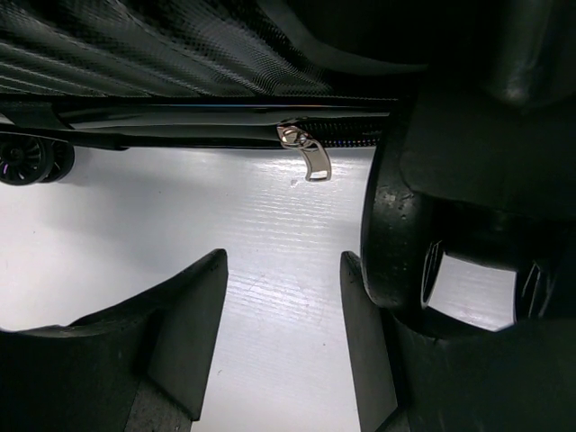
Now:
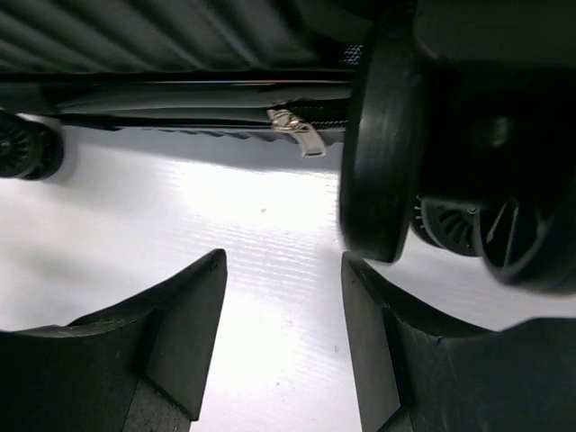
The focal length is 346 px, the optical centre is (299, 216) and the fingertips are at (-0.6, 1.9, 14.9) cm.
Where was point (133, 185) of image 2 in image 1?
[149, 178]
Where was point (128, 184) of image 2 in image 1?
[143, 176]
